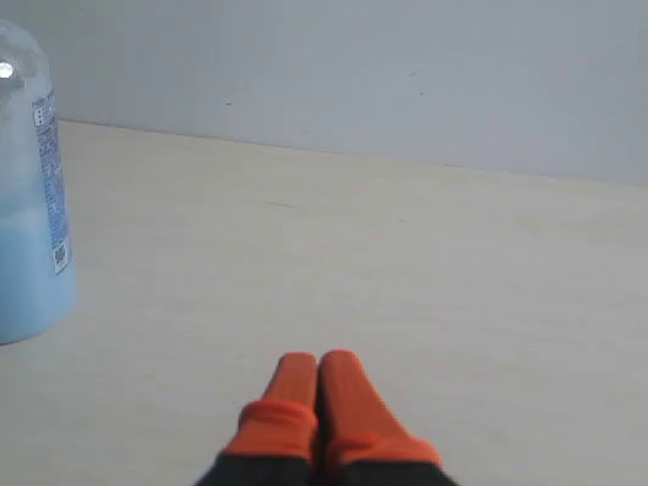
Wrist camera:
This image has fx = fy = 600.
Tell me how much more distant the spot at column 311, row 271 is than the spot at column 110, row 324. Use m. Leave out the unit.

0.072

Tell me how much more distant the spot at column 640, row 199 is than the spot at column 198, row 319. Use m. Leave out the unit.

0.220

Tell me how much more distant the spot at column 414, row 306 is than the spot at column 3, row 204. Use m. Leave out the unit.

0.117

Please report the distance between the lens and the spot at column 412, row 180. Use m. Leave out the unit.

0.605

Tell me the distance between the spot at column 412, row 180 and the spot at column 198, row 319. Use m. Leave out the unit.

0.291

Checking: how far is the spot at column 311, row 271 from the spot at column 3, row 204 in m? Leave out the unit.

0.216

